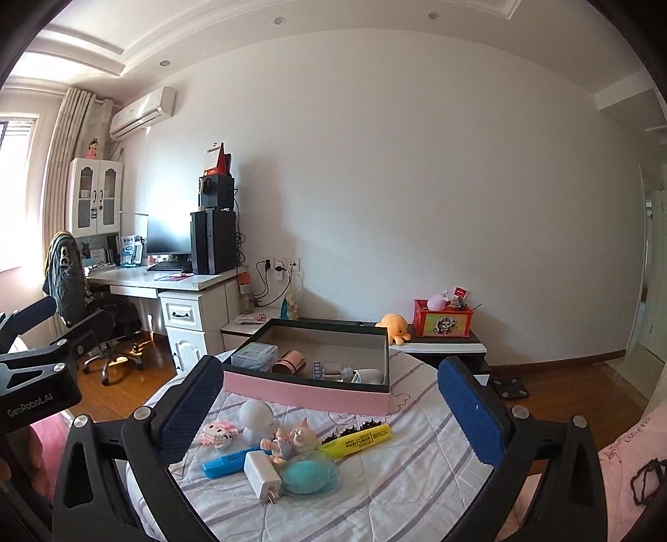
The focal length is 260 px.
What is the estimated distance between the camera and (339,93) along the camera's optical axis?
134.2 cm

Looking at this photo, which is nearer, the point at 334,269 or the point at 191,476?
the point at 191,476

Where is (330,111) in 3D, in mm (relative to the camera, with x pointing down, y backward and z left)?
(-1116, -1379, -10)

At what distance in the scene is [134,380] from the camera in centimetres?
135.2

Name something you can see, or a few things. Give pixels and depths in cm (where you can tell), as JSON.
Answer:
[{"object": "yellow highlighter", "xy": [359, 438], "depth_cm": 29.0}, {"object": "low cabinet", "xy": [438, 346], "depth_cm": 123.3}, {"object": "pink box", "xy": [304, 392], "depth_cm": 37.0}, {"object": "clear plastic case", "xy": [254, 355]}, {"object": "blue highlighter", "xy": [227, 459], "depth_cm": 24.3}, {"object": "white charger", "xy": [263, 475], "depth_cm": 20.7}]

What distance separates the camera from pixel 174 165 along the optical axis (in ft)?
5.267

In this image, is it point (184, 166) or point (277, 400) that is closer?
point (277, 400)

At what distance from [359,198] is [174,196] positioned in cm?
140.1

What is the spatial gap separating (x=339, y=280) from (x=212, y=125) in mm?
1491

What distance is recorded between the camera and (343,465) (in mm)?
263

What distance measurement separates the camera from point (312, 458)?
248 millimetres

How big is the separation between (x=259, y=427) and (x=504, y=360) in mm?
1879

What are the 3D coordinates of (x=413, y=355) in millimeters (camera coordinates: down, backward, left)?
(348, -1208, -423)

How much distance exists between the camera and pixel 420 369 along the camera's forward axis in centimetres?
48.3

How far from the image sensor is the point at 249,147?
1500 mm

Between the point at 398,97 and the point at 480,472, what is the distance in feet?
5.987

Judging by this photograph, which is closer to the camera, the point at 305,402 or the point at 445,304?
the point at 305,402

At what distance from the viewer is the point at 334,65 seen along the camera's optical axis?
129.4 cm
